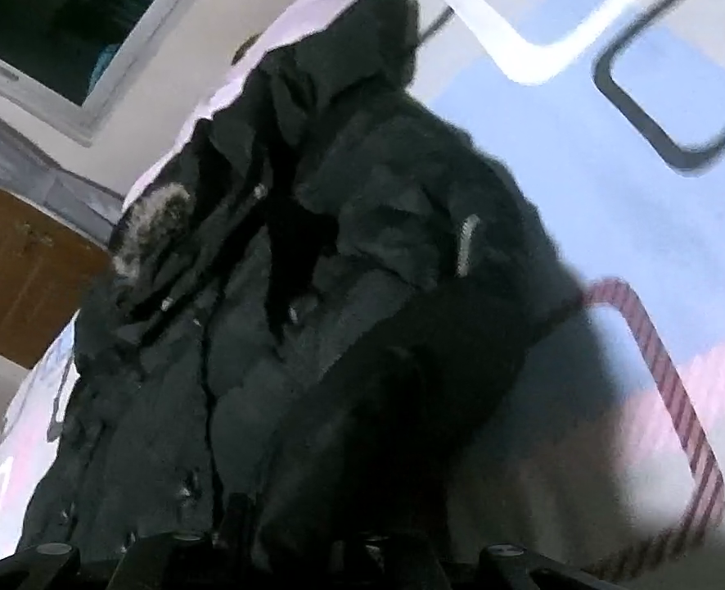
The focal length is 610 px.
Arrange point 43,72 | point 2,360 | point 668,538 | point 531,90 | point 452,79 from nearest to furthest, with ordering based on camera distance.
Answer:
point 668,538 → point 531,90 → point 452,79 → point 43,72 → point 2,360

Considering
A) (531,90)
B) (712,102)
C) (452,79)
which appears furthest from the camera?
(452,79)

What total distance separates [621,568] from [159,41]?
2132 mm

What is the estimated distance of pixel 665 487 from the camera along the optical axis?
183 mm

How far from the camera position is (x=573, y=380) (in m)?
0.233

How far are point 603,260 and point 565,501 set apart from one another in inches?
4.15

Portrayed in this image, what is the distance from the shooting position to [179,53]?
193.6cm

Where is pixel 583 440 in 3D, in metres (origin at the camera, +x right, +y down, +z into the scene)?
(0.085, 0.053, 0.216)

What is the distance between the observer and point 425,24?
0.510 metres

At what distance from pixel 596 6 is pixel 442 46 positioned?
148 millimetres

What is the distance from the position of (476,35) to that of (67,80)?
1975 mm

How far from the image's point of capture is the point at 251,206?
0.454m

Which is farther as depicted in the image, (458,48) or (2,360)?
(2,360)

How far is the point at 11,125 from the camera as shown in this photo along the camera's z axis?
1942 millimetres

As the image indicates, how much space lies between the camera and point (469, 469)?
0.806ft

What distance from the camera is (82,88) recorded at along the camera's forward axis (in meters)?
1.961

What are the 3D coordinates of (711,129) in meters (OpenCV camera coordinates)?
(0.159, -0.078, 0.236)

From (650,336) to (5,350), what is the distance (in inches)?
113.28

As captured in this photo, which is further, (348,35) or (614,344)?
(348,35)

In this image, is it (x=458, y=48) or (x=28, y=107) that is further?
(x=28, y=107)

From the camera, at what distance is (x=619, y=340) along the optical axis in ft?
0.747

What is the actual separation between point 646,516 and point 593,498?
0.076 feet

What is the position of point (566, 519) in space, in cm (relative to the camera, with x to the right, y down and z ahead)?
(7.7, 7.9, 20.3)
